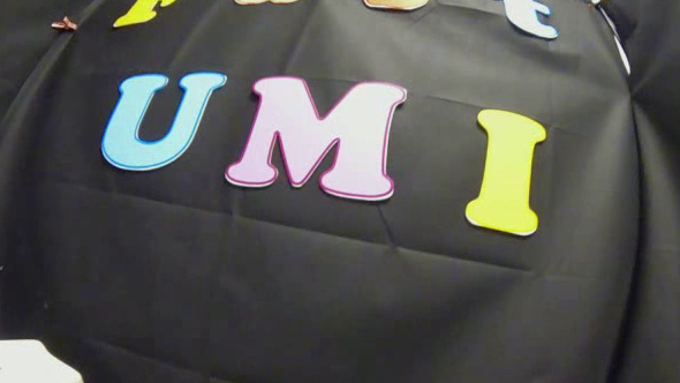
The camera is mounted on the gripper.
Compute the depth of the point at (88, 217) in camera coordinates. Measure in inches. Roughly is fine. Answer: Approx. 30 inches.
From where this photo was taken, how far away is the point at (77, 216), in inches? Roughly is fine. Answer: Approx. 30 inches.
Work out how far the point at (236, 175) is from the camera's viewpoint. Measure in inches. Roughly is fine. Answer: Approx. 30 inches.
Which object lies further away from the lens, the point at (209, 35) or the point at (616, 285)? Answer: The point at (209, 35).
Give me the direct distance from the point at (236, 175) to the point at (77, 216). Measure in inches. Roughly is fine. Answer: Approx. 18 inches.
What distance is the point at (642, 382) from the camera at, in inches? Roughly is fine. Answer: Approx. 19 inches.
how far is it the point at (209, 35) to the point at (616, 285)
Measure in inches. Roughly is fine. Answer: Approx. 49 inches.
